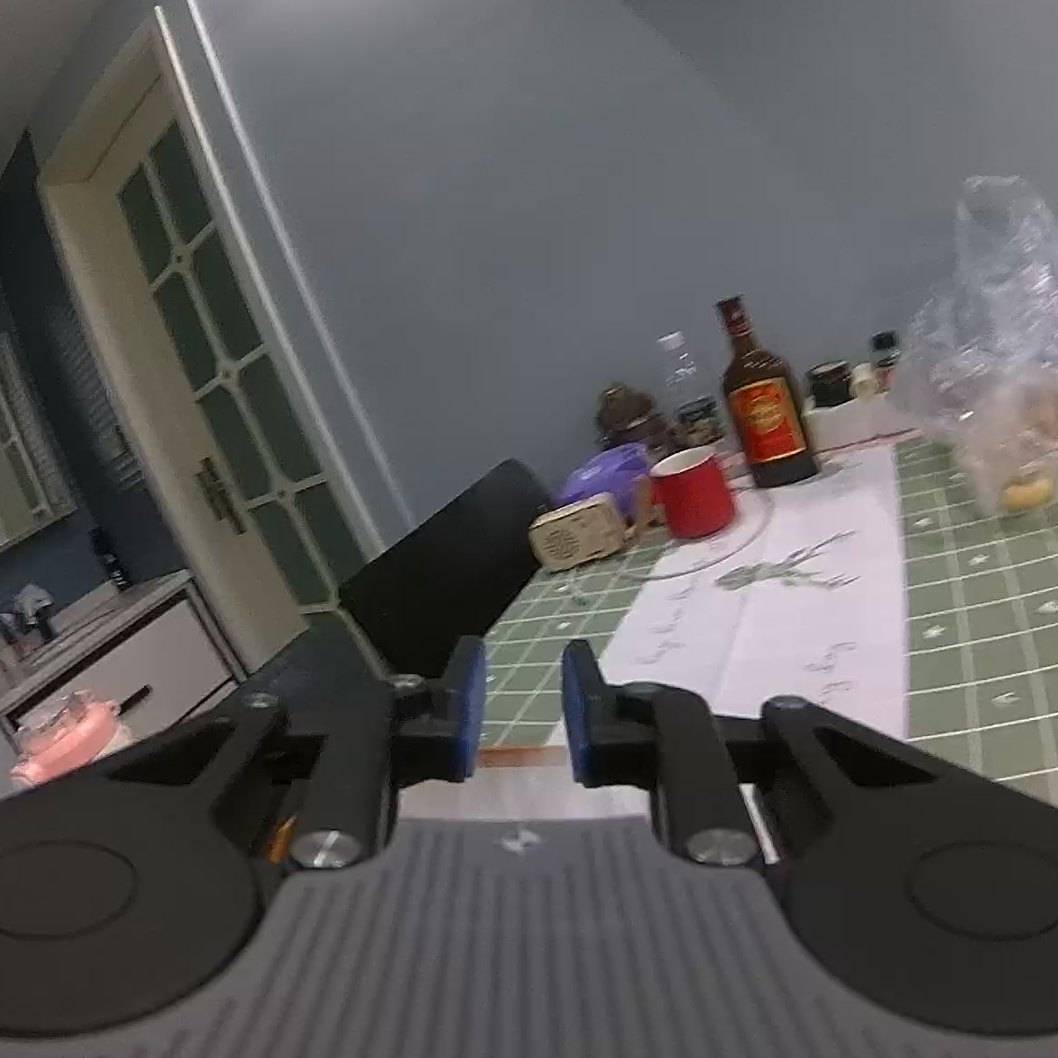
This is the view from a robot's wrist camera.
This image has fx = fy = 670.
Query: If the small beige speaker at (577, 533) tows the dark bottle at (769, 402) behind it, which way is the pair heading in the image, right or left? Format: JSON
Result: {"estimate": "left"}
Query: Seen from the camera, is the motion right or left when the hand shifts sideways from where the purple lid at (609, 469) is to where the dark bottle at (769, 402) is? Format: JSON
Result: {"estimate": "right"}
